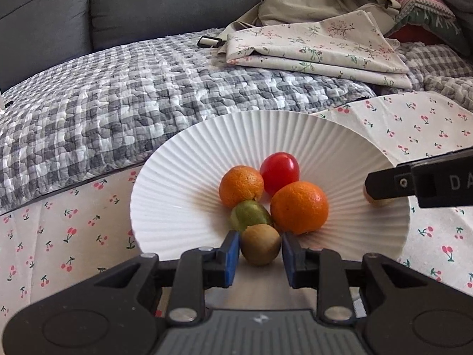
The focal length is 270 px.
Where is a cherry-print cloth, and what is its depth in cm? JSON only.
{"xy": [441, 135], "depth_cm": 30.0}
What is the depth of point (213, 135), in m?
0.258
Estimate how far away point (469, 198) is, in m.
0.073
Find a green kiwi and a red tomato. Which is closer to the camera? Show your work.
Green kiwi: at (250, 215), depth ≈ 18.7 cm
Red tomato: at (280, 172), depth ≈ 21.4 cm
Depths: 18.7 < 21.4
Answer: green kiwi
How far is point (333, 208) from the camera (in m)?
0.214
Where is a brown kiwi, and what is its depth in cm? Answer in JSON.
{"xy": [260, 244], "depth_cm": 14.3}
